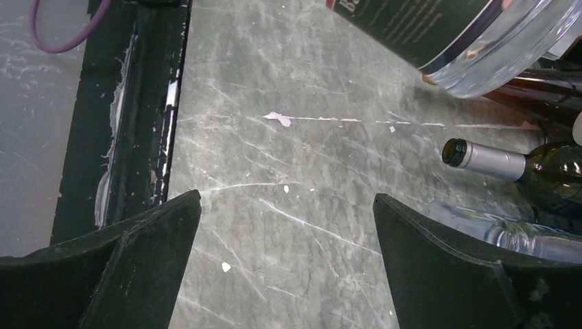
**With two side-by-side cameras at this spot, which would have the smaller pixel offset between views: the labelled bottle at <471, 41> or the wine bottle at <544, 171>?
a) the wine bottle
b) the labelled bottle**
a

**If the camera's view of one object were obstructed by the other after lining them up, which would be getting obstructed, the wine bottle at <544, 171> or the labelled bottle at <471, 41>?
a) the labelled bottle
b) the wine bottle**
b

